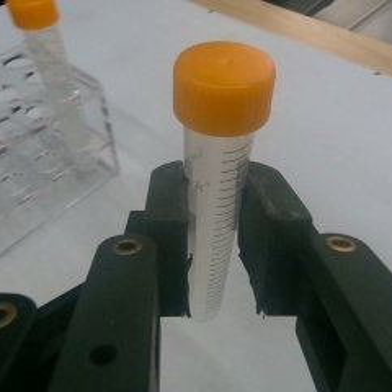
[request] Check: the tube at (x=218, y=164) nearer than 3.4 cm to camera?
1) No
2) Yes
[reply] 1) No
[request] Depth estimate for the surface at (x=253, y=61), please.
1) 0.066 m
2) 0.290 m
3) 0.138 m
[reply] 1) 0.066 m
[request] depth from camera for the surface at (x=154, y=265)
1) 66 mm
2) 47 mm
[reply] 1) 66 mm
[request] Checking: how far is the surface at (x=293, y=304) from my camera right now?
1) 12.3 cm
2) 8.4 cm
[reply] 2) 8.4 cm
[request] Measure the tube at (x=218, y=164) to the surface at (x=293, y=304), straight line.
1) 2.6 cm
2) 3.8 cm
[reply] 2) 3.8 cm
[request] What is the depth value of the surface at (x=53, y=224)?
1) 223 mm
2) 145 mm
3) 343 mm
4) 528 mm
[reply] 1) 223 mm
